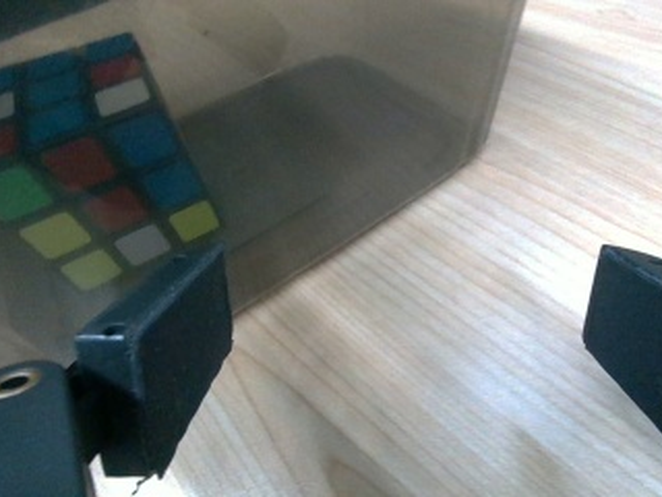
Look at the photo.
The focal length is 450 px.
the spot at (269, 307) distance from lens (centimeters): 15.5
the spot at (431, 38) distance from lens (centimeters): 12.7
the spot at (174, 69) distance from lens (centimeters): 9.3
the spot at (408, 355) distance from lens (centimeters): 13.7
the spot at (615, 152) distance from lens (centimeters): 17.9
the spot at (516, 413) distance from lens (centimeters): 12.1
